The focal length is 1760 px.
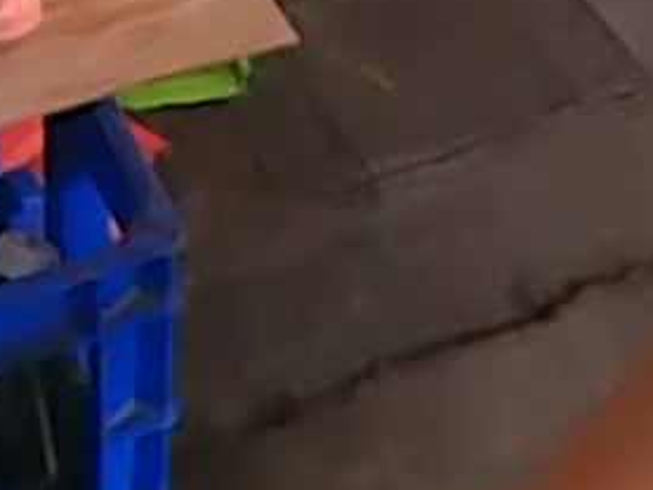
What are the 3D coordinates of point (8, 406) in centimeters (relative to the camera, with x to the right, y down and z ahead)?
(-15.3, 7.8, 84.1)

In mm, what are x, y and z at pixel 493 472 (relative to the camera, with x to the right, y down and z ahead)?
(143, 196, 1538)

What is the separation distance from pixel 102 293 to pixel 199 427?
833mm

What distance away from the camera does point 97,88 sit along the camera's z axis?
0.771m

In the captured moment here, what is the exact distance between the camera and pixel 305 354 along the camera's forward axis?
1.598 meters

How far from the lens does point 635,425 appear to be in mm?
455

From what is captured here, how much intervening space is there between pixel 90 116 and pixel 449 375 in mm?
822

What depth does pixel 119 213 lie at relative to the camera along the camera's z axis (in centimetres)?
78.4

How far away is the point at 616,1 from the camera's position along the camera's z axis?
191.9 centimetres

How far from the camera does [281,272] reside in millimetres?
1626

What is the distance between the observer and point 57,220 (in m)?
0.799

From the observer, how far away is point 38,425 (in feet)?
2.815

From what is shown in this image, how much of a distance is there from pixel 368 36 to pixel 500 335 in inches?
15.18

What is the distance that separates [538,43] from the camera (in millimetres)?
1851

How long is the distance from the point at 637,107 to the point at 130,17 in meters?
1.075

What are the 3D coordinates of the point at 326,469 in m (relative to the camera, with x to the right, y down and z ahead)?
(-0.001, 0.192, 1.517)

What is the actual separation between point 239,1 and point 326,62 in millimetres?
994
